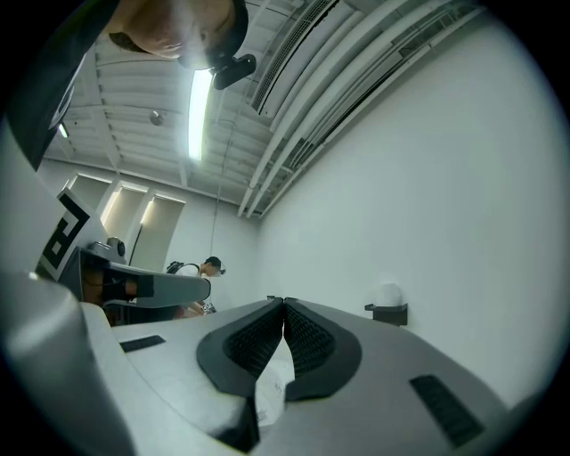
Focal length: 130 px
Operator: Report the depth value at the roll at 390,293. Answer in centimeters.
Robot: 48.9cm
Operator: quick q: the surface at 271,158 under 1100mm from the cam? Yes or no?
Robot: no
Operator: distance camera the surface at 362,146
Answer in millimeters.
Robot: 886mm
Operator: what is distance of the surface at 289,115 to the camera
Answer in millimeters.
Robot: 1050mm
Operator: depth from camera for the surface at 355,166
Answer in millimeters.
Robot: 913mm
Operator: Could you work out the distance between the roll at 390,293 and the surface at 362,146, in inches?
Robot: 40.6in
